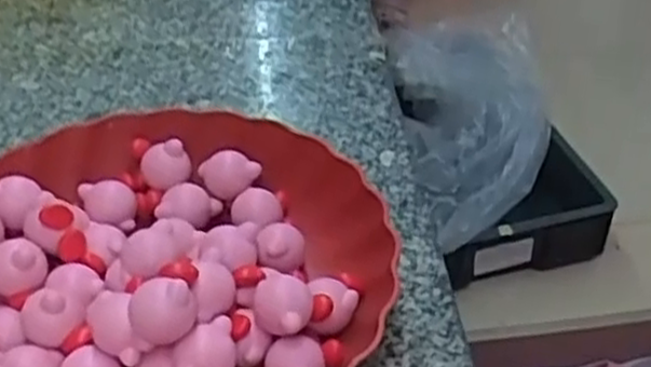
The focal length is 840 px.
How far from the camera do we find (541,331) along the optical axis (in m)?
1.241

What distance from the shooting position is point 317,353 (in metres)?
0.403

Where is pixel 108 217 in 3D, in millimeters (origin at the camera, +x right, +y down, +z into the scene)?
(-127, 20, 503)

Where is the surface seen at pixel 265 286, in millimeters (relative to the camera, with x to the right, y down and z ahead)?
(-29, 51, 412)

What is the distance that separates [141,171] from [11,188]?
0.075 m

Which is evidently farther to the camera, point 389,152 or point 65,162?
point 389,152

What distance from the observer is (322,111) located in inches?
24.20

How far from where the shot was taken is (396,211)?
1.733 ft

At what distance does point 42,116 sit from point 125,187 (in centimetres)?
15.2

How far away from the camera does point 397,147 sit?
1.901 feet

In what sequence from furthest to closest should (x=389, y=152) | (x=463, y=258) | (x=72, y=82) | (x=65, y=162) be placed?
(x=463, y=258) > (x=72, y=82) > (x=389, y=152) > (x=65, y=162)

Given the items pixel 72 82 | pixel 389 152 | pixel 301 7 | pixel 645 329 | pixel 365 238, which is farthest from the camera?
pixel 645 329

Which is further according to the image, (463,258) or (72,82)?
(463,258)

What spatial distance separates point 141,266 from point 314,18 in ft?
1.201

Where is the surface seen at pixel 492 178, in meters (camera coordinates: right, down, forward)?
(0.303, -0.009, 1.507)

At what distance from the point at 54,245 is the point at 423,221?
21.4cm

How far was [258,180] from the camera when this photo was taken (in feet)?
1.694

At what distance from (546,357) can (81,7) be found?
2.837ft

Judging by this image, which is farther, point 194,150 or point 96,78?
point 96,78

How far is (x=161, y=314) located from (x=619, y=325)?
3.370 feet

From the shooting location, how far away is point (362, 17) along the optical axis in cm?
72.9

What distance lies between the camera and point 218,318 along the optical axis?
40.1 centimetres

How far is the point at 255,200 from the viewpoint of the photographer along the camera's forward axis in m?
0.500
